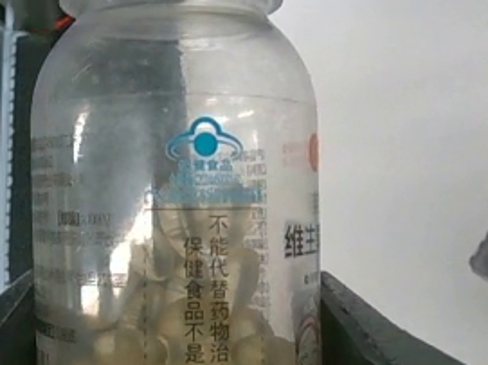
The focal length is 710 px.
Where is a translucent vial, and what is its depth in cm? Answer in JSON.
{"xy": [177, 202], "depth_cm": 10.6}
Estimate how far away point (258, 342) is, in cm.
10.9
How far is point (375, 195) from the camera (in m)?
0.46
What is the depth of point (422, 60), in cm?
47.2
